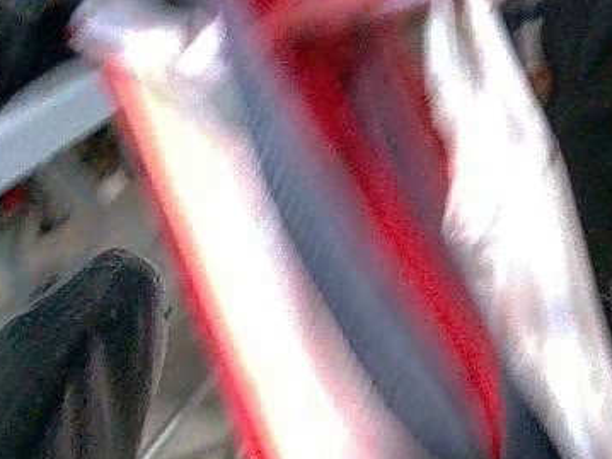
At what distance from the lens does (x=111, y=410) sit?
79 mm

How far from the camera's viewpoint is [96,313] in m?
0.078

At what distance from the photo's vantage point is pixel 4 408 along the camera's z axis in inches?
2.48

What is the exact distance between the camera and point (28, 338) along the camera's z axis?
7.3cm

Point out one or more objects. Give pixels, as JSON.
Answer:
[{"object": "hanging cloth", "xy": [360, 348]}]

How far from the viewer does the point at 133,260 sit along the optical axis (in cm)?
9.7

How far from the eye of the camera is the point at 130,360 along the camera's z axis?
8.6cm

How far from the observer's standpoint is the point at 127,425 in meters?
0.087

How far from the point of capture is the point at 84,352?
0.072m
